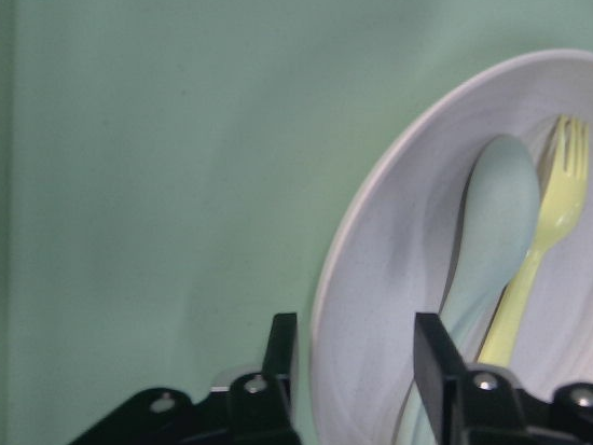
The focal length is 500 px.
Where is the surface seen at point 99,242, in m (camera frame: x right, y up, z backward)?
(-0.056, -0.006, -0.146)

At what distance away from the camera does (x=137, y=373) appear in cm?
15.9

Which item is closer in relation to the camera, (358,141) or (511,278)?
(358,141)

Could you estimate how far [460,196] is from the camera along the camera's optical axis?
0.628 feet

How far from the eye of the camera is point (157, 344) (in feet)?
0.52

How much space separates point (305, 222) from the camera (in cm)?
17.0

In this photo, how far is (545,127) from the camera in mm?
195

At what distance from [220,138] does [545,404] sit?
11.2cm

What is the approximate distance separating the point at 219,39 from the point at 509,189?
11.5cm

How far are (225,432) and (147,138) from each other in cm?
8.2

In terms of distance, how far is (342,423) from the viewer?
195 millimetres

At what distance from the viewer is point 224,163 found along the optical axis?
154mm

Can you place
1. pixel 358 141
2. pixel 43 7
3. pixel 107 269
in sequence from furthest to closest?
1. pixel 358 141
2. pixel 107 269
3. pixel 43 7

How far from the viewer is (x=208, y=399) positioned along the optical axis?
11.5 centimetres

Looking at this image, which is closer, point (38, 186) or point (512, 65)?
point (38, 186)

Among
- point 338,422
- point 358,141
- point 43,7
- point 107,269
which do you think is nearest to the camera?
point 43,7

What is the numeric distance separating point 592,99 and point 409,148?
0.08 meters

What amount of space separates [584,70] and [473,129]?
47 mm

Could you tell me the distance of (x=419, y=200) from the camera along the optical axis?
18.3 cm

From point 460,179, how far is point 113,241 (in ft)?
0.41

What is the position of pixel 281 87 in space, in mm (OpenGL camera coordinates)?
(-4, 41, -155)

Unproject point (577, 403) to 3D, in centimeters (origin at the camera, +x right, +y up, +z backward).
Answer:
(6.0, -3.9, -10.4)

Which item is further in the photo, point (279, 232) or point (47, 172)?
point (279, 232)
